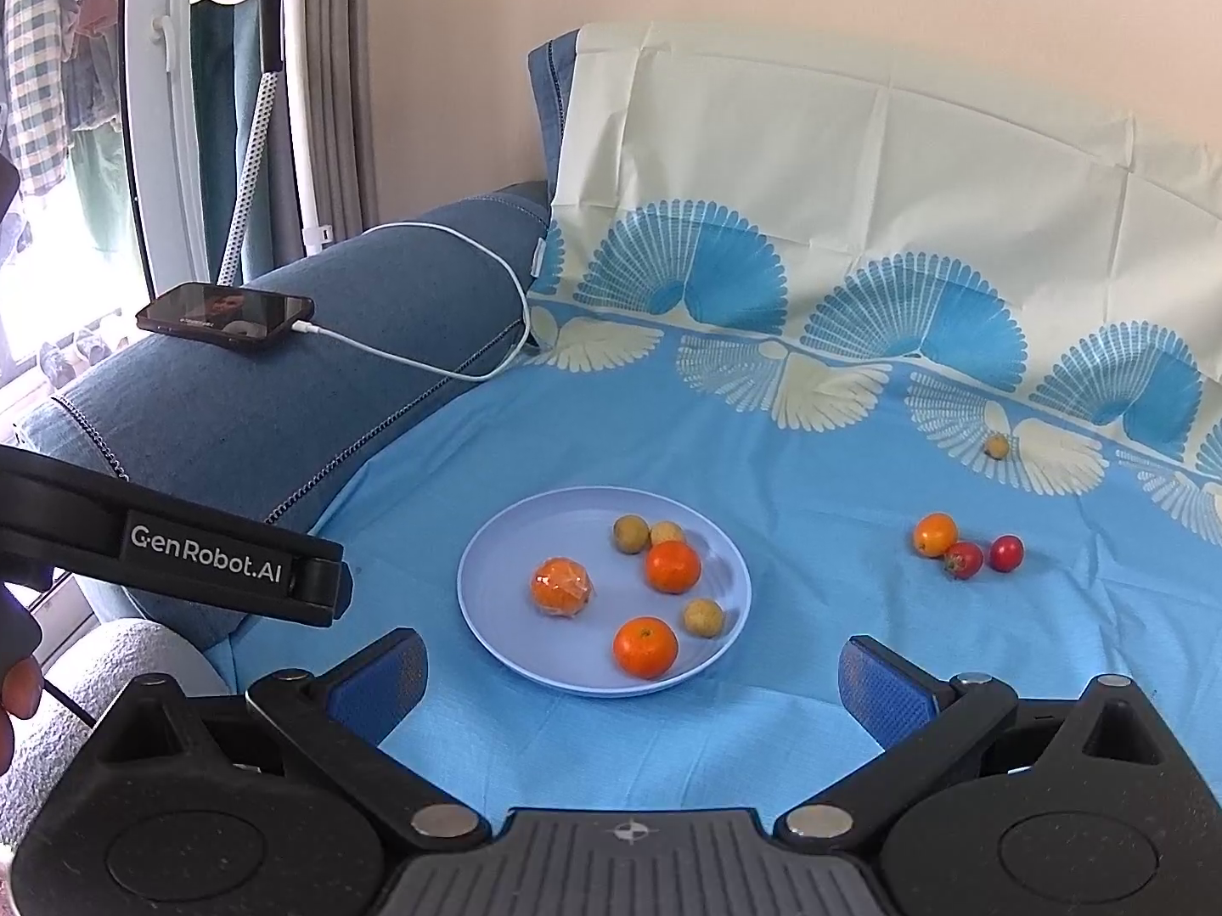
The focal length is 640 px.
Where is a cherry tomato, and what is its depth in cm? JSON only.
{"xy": [1005, 553], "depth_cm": 45.7}
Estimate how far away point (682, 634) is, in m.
0.404
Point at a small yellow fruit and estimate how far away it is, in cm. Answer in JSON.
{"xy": [704, 617], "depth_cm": 39.7}
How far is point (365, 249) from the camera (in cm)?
56.9
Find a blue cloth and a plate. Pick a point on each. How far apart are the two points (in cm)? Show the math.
Blue cloth: at (1114, 587), depth ≈ 44.2 cm
Plate: at (557, 652), depth ≈ 38.6 cm
Gap in the image plane ≈ 47.3 cm
Depth gap = 44.2 - 38.6 = 5.6 cm
Straight-line distance = sqrt(gap in the image plane^2 + depth gap^2) = sqrt(47.3^2 + 5.6^2) = 47.6 cm
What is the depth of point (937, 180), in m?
0.605
